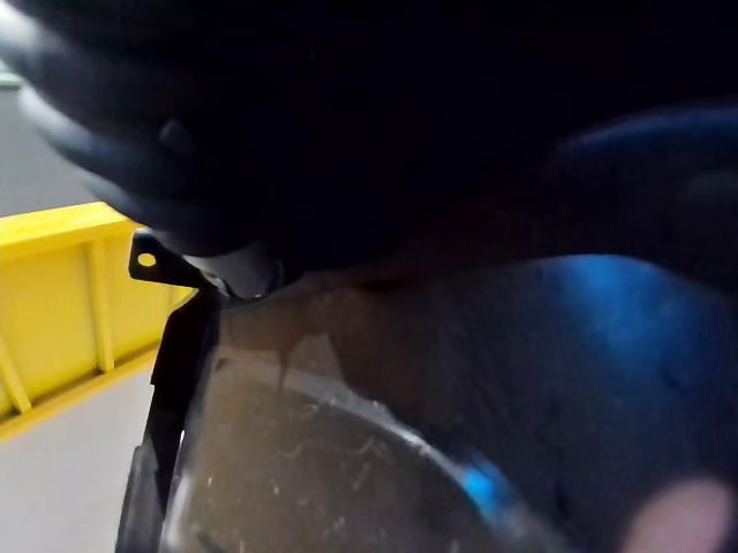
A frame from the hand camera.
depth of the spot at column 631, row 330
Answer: around 6.6 cm
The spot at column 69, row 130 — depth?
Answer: around 6.3 cm
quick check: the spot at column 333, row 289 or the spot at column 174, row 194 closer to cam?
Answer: the spot at column 174, row 194
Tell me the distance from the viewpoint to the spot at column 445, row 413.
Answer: around 7.5 cm
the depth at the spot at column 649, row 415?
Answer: around 6.3 cm
